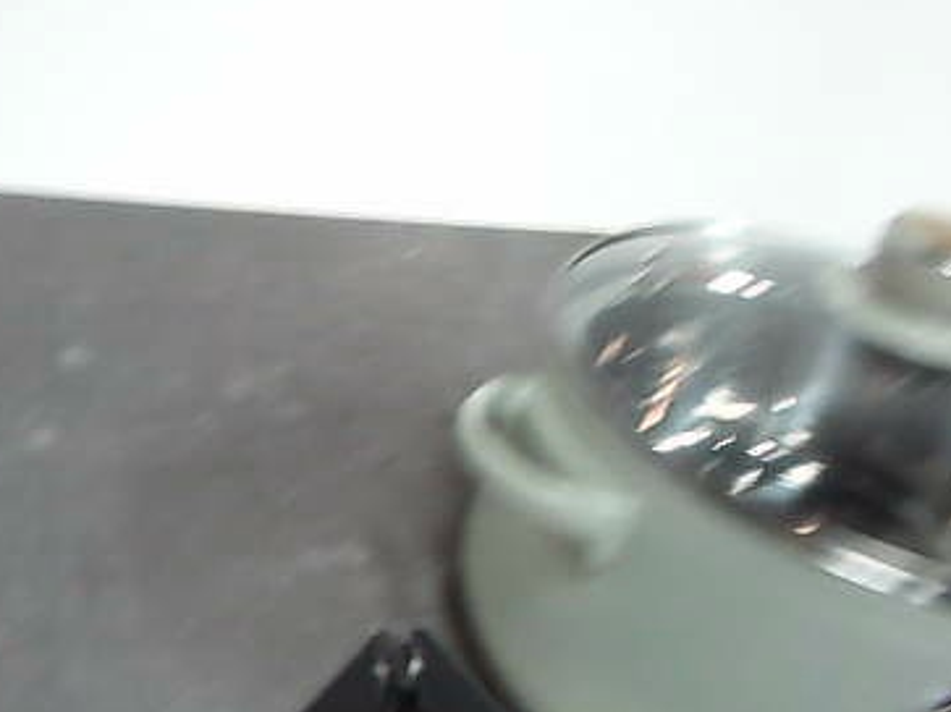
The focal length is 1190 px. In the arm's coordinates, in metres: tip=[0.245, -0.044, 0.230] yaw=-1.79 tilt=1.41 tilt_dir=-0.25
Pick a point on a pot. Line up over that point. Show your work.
Pot: at (837, 548)
Going straight down, the gripper lands: below the image
Offset right in the image ≈ 0.136 m
Offset up in the image ≈ 0.165 m
Image right, in the arm's axes = (cos(yaw), sin(yaw)) = (cos(-1.79), sin(-1.79)) = (-0.217, -0.976)
Image up, in the arm's axes = (-sin(yaw), cos(yaw)) = (0.976, -0.217)
Move = offset right * image right + offset up * image up = 0.136 * (-0.217, -0.976) + 0.165 * (0.976, -0.217) = (0.132, -0.169) m
Goal = tip + move = (0.245, -0.044) + (0.132, -0.169) = (0.377, -0.213) m
Length of the move = sqrt(0.132^2 + (-0.169)^2) = 0.214 m
Lined up already (within 0.02 m)? 0.214 >= 0.02, so no
